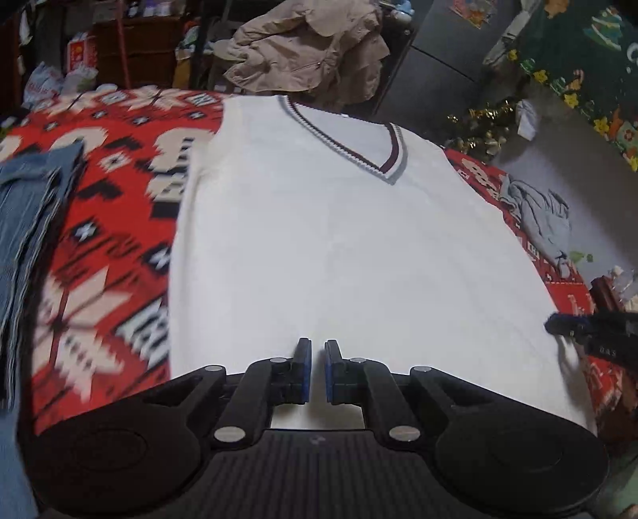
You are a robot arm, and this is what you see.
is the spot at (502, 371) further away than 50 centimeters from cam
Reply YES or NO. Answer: NO.
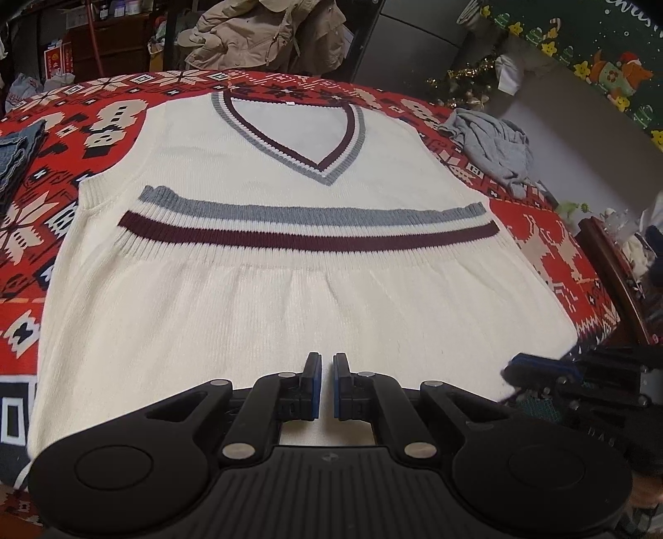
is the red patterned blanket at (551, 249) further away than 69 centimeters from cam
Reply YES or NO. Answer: NO.
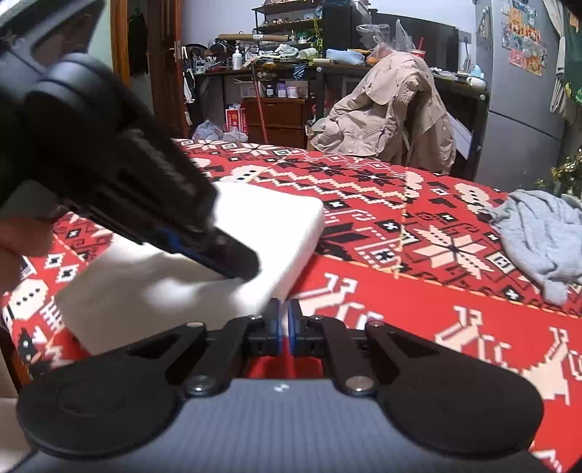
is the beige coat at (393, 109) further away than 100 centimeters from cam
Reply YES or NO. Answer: NO.
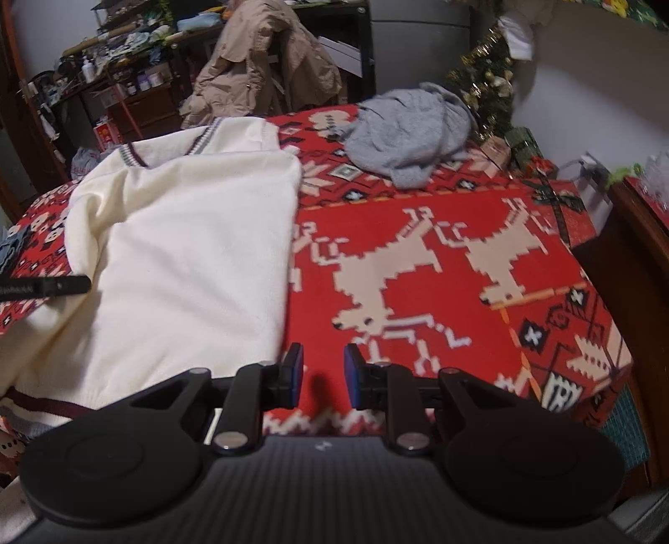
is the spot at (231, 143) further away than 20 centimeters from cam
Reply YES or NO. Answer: YES.
